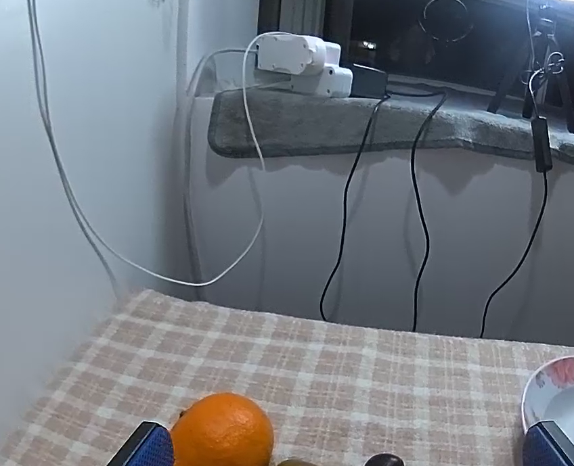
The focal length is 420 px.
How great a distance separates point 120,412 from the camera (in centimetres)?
28.7

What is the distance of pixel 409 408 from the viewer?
0.292 meters

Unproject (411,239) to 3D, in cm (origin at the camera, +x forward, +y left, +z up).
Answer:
(53.5, -16.4, -0.6)

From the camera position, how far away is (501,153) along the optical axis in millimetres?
456

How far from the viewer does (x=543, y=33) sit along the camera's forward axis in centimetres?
47.9

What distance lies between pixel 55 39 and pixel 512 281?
0.610 metres

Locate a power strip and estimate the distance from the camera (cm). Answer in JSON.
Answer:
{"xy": [300, 61], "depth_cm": 48.0}

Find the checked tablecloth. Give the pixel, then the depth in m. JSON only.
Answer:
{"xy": [425, 383], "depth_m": 0.317}

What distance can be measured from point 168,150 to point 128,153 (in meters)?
0.092

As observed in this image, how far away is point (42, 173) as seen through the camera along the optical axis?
0.999ft

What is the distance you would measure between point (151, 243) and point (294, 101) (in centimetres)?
24.5

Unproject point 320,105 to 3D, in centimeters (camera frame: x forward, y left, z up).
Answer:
(49.0, -3.7, 15.7)

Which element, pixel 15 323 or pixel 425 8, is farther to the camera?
pixel 425 8

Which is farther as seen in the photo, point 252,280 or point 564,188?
point 252,280

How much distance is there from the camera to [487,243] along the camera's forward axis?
512mm

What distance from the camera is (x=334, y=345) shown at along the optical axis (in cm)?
36.1

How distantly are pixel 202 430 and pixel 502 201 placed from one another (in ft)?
1.484

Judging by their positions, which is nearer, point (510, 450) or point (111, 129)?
point (510, 450)

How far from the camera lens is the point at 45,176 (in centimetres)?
30.7
